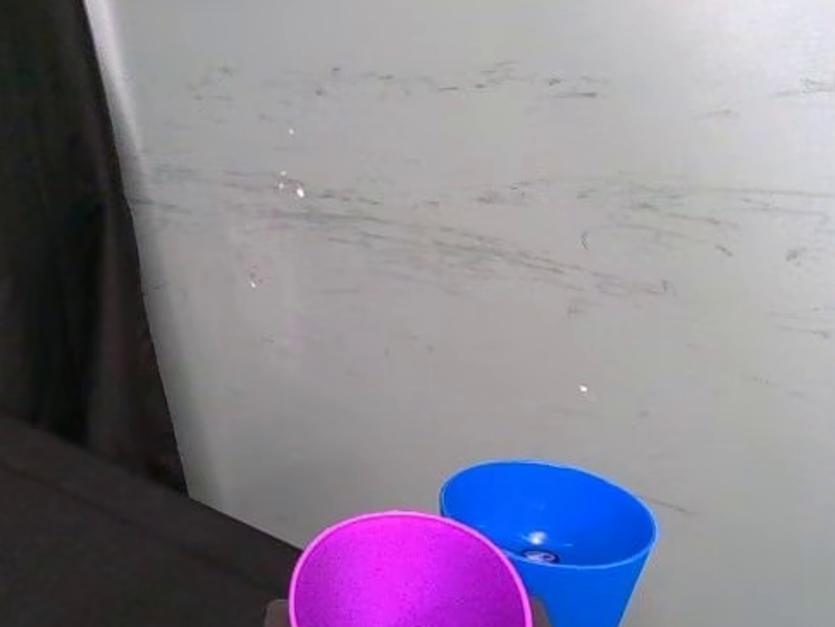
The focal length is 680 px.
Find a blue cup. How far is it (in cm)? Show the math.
Position in the image: (575, 534)
Edges: (503, 460), (624, 608)
Apparent size = √((624 − 503)² + (608 − 460)²) = 191 px
Actual size ≈ 6.2 cm
Depth = focal length × actual size / apparent size = 680 × 6.2 / 191 = 22.1 cm
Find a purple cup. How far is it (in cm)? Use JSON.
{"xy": [408, 607], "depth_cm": 16.4}
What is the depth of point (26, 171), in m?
0.734
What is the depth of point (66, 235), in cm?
78.7
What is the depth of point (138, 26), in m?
0.753
